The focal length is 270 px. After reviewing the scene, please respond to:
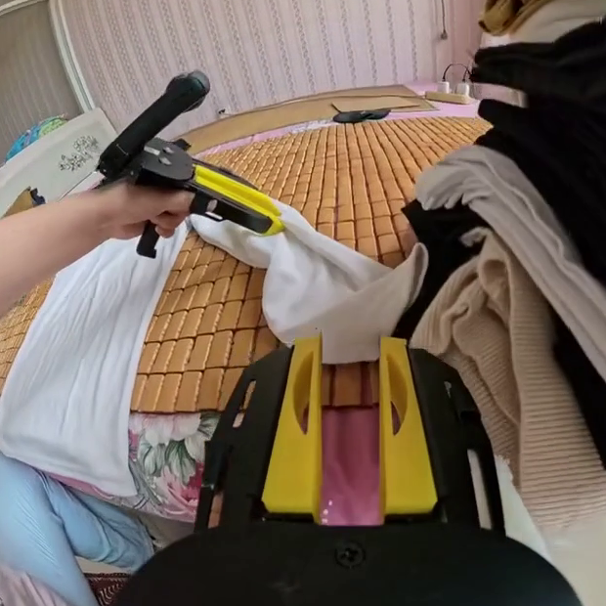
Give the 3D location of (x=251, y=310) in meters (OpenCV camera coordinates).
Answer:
(-0.059, 0.008, 0.315)

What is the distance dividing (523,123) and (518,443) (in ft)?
0.68

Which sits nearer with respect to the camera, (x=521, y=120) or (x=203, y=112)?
(x=521, y=120)

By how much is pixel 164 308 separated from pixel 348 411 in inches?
11.64

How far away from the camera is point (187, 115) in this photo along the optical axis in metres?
1.78

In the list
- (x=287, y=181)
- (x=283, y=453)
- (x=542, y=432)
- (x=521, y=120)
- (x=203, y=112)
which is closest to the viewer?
(x=283, y=453)

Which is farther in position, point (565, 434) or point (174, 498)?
point (174, 498)

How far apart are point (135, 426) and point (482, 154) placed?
0.40 meters

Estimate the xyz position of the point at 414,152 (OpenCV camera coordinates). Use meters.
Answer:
(0.232, -0.341, 0.532)

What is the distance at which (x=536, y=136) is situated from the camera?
11.4cm

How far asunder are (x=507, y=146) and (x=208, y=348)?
33.1 centimetres

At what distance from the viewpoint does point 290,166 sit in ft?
2.06

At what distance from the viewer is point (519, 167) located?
0.13 meters

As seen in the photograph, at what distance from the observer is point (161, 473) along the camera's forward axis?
227 mm

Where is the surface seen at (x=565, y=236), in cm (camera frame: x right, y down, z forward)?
(12.9, -4.0, 9.5)

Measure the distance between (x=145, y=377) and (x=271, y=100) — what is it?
81.21 inches

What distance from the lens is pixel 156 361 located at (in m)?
0.31

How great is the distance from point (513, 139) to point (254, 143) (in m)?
0.94

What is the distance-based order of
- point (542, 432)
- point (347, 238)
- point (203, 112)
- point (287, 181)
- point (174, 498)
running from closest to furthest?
point (542, 432), point (174, 498), point (347, 238), point (287, 181), point (203, 112)

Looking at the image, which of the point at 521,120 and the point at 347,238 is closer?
the point at 521,120

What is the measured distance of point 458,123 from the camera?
68.4 cm

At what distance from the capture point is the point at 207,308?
341mm

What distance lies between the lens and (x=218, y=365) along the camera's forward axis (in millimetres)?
277
